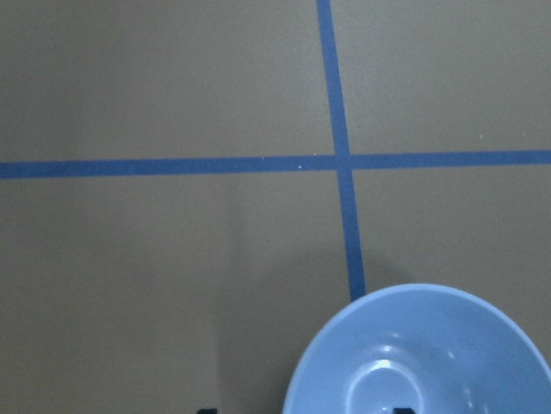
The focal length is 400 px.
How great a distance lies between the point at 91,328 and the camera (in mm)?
218

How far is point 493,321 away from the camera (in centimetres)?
19.4

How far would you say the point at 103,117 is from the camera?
243 mm

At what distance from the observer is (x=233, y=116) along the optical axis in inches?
9.95

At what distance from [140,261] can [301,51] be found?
0.17 m

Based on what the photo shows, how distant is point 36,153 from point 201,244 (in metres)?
0.11

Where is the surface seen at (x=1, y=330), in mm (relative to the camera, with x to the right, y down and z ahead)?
(-147, 65, 213)

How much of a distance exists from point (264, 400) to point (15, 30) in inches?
10.60

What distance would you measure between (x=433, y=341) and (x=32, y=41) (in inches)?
11.61

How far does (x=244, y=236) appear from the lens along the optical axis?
0.781 ft

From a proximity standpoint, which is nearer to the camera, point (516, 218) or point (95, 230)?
point (95, 230)

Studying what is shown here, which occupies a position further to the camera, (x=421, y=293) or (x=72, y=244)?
(x=72, y=244)

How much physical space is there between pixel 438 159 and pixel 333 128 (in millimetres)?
72

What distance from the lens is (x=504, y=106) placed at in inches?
10.87

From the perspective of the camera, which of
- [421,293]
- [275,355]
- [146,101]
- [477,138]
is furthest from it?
[477,138]

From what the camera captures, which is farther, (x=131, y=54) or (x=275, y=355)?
(x=131, y=54)

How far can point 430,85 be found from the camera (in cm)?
27.3

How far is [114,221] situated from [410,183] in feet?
0.60

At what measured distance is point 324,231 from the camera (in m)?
0.24

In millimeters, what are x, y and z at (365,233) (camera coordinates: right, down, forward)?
(55, 15, 246)

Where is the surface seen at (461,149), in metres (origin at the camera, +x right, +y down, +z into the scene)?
(0.123, -0.039, 0.266)

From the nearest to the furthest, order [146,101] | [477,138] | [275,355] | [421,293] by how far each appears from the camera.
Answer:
[421,293], [275,355], [146,101], [477,138]

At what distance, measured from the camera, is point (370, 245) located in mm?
245
